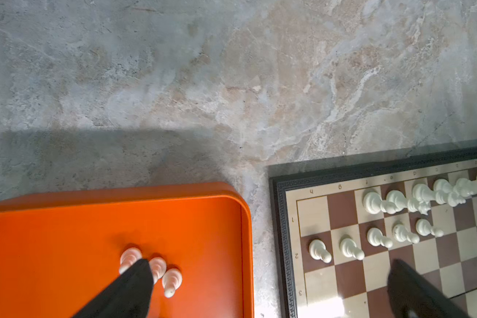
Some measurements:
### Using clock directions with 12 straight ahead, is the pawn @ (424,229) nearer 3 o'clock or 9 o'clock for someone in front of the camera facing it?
9 o'clock

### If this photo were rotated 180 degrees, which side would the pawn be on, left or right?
left

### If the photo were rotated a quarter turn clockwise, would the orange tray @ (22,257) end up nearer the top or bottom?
top

